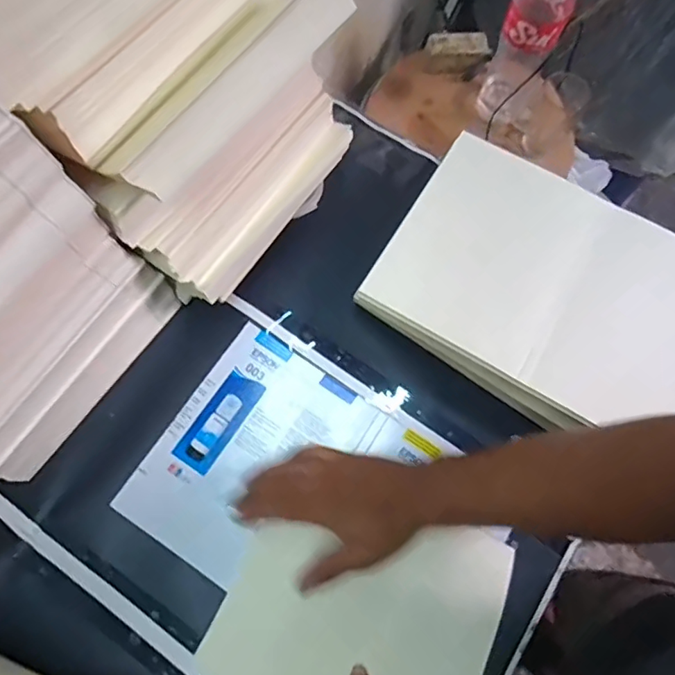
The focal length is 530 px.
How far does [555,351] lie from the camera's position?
0.560 m

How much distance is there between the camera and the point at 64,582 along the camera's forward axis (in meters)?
0.502

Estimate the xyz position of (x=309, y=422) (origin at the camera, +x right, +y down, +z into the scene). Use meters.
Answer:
(-0.028, 0.084, 0.538)

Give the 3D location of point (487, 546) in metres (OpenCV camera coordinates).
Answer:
(0.138, 0.191, 0.493)

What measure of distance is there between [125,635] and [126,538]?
79 millimetres

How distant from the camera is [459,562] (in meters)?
0.492

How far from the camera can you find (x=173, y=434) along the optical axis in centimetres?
53.2

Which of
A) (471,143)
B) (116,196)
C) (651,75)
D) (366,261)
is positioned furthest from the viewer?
(651,75)

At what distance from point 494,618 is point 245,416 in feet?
0.958

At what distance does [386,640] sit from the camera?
479 millimetres

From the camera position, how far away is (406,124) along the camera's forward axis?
0.939m

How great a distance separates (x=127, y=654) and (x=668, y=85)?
1.132 metres

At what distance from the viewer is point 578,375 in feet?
1.819

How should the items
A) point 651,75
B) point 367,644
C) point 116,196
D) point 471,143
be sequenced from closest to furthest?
point 116,196 < point 367,644 < point 471,143 < point 651,75

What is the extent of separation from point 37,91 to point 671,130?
1.059 meters

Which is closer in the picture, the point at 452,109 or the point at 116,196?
the point at 116,196

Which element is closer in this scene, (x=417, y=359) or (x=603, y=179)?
(x=417, y=359)

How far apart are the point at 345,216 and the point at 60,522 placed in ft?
1.396

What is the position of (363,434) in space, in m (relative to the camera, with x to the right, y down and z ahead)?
(0.027, 0.096, 0.535)

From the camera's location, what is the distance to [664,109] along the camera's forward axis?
92.9cm

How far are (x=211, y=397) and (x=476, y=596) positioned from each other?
0.309m

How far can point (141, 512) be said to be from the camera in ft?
1.689
